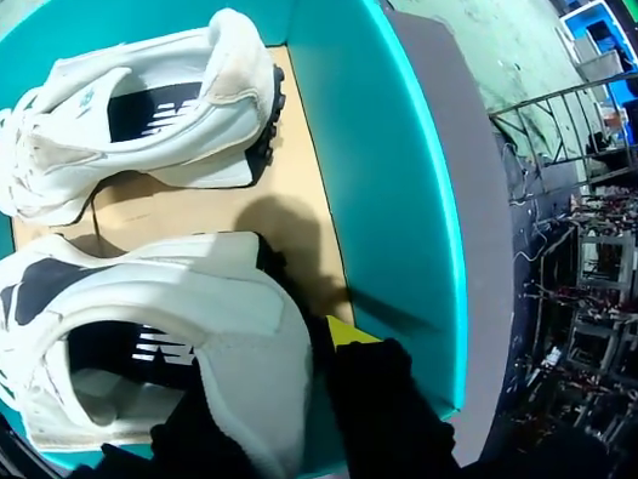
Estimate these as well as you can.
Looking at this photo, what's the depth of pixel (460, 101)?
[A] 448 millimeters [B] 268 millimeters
[B]
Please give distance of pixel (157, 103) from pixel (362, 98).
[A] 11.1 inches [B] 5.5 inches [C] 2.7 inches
[B]
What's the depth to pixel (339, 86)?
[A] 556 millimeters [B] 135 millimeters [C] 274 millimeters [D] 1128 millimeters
[B]
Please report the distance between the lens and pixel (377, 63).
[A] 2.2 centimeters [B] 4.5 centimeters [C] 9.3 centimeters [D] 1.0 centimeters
[C]
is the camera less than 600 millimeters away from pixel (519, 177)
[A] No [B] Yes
[A]
